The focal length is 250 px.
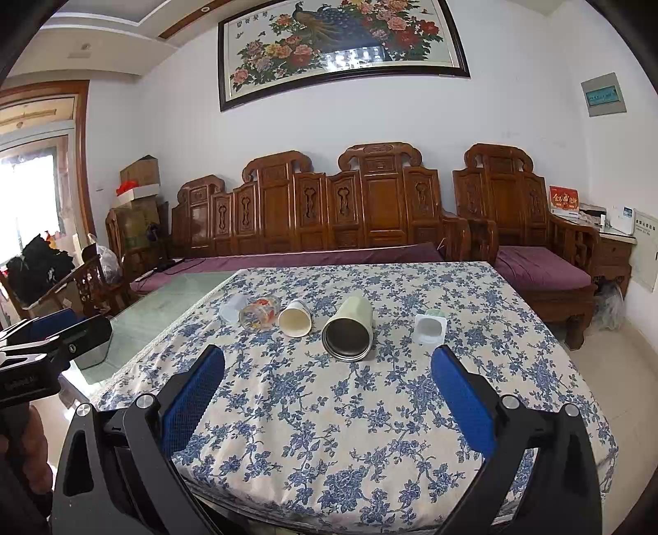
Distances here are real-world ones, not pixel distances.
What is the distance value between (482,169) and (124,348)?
6.356 feet

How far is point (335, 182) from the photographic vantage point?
5.065 feet

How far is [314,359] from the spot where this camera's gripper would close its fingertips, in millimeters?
363

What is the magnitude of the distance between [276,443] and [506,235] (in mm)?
1624

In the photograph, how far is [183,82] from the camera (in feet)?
4.967

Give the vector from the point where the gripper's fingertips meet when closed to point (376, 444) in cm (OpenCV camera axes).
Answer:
(6.4, 18.5, 15.2)

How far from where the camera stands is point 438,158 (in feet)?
4.492

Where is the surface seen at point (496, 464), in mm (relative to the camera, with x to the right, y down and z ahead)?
(45, 50, 42)

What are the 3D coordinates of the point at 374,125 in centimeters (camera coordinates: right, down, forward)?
(30.5, -97.7, 140.1)

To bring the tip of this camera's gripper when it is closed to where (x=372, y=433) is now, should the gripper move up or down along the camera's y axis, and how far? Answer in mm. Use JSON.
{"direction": "down", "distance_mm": 179}

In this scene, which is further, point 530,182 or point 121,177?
point 121,177

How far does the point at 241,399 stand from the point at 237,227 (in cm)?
158.6

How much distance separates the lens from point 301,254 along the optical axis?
1557 mm

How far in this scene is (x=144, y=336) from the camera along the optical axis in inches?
23.24

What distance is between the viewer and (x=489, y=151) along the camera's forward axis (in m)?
1.214

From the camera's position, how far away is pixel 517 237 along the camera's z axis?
1.254 meters

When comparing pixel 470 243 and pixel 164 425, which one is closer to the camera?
pixel 164 425

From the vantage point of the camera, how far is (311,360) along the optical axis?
0.469 m

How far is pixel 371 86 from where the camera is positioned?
51.28 inches

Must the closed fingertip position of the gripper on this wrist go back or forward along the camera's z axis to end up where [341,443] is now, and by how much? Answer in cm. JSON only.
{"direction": "forward", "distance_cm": 16.0}

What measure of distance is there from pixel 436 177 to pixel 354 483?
5.142 feet

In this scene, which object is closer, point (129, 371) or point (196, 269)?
point (129, 371)

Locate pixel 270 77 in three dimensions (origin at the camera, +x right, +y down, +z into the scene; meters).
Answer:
(-0.411, -1.454, 1.378)

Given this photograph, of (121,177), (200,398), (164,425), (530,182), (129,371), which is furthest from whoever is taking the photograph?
(121,177)

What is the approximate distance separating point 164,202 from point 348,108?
71.93 inches

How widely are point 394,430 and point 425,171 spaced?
58.20 inches

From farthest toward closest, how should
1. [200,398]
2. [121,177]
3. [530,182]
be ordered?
1. [121,177]
2. [530,182]
3. [200,398]
